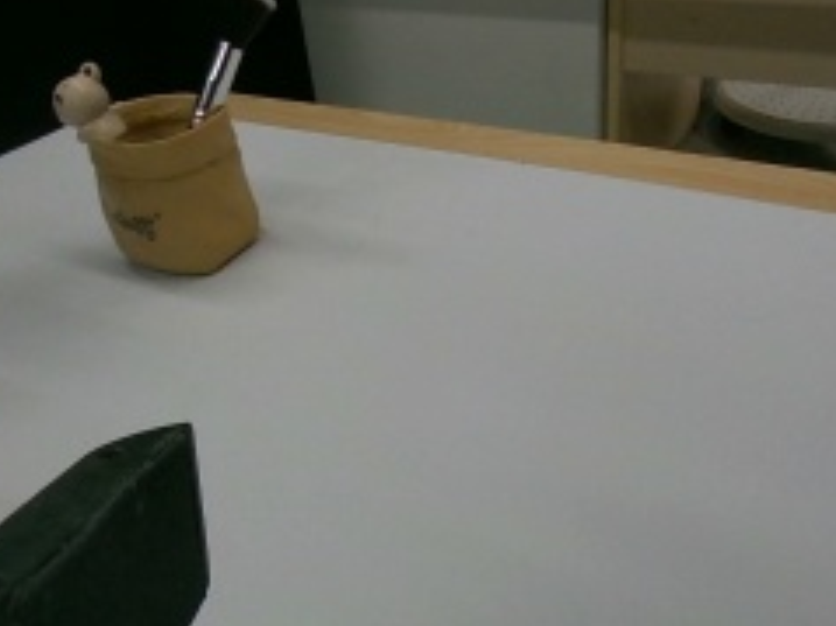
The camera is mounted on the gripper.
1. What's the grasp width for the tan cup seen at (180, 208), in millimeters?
74
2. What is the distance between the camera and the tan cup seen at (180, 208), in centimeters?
39.2
